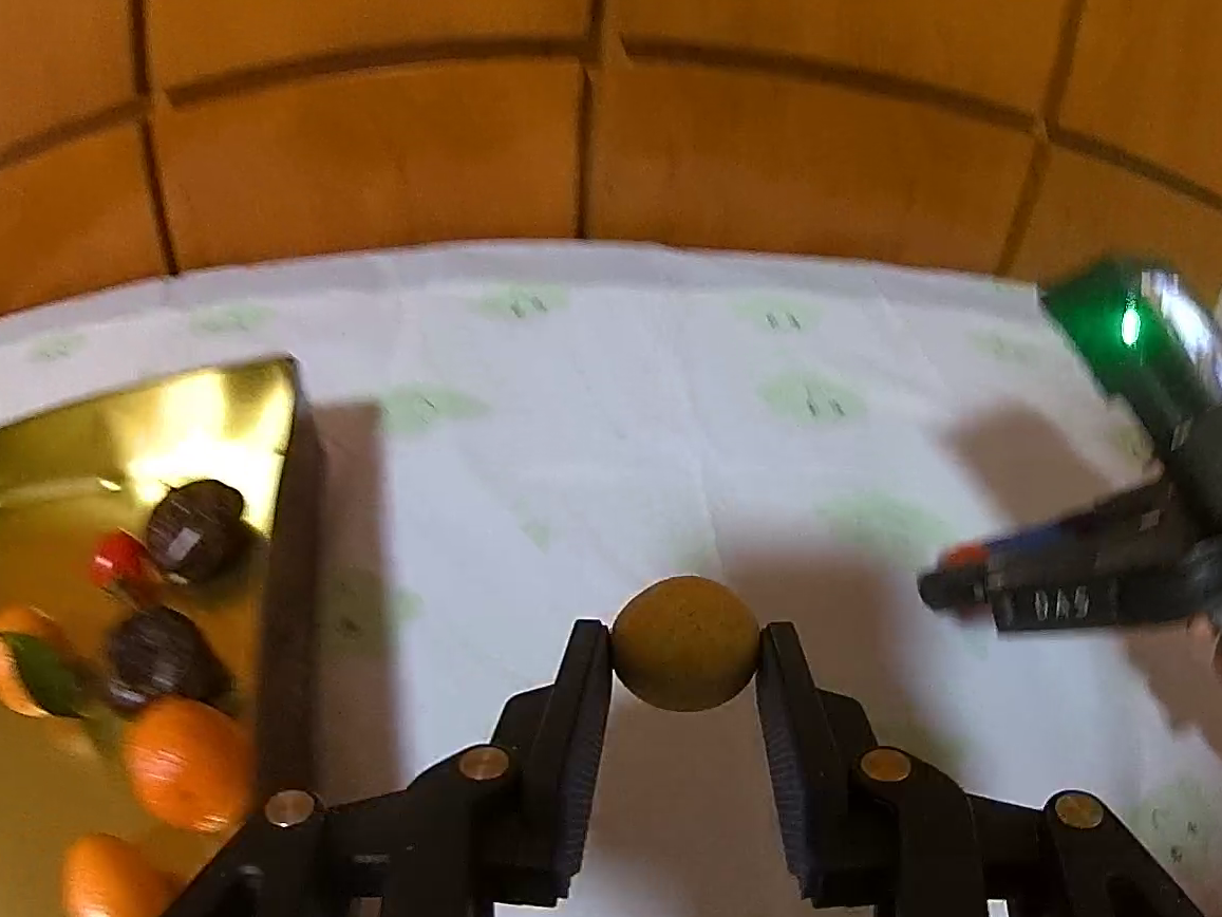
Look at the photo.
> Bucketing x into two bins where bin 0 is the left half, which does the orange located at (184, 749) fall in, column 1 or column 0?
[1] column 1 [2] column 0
[2] column 0
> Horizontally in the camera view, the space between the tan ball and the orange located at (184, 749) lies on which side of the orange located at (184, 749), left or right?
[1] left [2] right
[2] right
